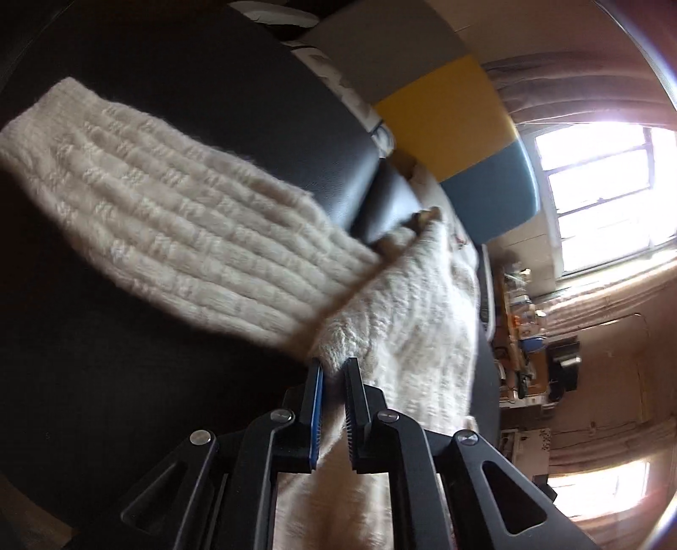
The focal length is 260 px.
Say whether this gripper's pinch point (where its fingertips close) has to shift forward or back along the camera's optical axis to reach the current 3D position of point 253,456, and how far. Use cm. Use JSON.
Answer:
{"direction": "back", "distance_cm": 7.4}

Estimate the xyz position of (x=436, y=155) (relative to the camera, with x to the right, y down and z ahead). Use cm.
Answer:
(39.3, -52.2, 81.6)

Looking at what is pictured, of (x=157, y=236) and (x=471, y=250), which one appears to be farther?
(x=471, y=250)

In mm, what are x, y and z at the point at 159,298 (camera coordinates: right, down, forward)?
(-79, 1, 101)

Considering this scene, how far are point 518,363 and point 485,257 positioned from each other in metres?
0.89

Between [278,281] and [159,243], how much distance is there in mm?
69

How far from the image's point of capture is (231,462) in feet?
0.20

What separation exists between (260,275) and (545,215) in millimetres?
1676

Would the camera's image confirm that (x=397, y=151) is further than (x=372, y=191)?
Yes

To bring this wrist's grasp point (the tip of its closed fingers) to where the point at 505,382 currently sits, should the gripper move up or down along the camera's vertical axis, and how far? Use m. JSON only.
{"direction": "down", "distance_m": 0.640}

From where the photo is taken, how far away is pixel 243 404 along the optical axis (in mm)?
129

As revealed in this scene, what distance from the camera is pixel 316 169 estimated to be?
24.9 centimetres

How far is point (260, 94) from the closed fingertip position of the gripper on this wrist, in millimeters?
266

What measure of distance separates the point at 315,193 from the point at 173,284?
0.566 feet

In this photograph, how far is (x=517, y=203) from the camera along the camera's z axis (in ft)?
2.89

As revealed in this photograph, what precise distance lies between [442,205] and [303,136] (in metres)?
0.72

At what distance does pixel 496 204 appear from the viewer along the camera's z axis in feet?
2.97

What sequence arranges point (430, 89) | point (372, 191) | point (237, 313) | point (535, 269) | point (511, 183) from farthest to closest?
1. point (535, 269)
2. point (511, 183)
3. point (430, 89)
4. point (372, 191)
5. point (237, 313)

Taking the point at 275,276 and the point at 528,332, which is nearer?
the point at 275,276

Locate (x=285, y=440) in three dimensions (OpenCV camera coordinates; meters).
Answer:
(-0.014, 0.045, 0.070)

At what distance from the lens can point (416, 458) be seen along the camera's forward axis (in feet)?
0.18

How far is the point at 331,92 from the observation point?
316mm

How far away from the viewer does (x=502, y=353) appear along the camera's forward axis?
141.5 centimetres

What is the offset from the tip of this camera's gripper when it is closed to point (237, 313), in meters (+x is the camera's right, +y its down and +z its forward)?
(-0.048, -0.025, -0.005)

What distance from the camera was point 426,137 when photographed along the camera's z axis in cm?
77.5

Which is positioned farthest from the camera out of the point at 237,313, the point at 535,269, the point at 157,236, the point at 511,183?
the point at 535,269

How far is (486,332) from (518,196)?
0.62m
